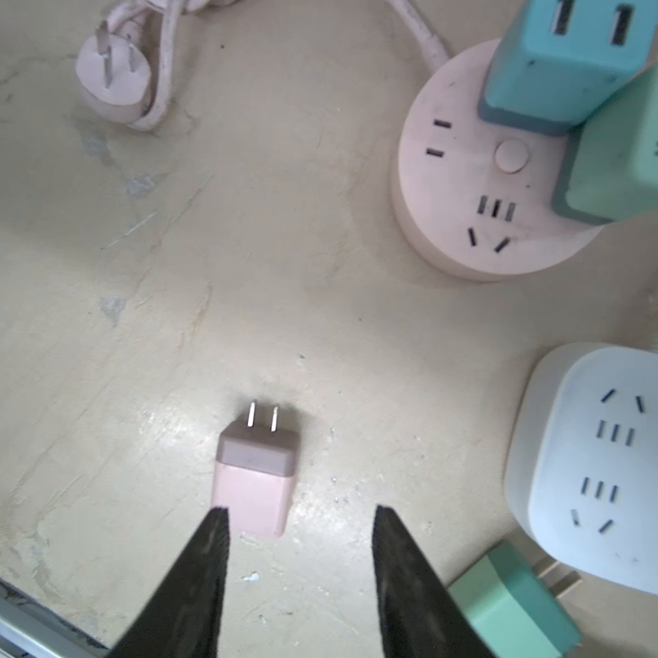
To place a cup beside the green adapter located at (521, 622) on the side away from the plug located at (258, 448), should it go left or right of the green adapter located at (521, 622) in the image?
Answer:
right
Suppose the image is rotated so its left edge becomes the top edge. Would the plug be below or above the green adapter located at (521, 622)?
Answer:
above
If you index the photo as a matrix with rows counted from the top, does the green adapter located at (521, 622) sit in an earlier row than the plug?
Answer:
no
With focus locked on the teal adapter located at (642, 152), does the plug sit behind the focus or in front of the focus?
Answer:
behind the focus
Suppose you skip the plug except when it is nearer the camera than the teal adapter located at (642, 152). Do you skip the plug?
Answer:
yes
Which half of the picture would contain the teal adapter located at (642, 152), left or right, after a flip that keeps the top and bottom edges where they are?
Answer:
left
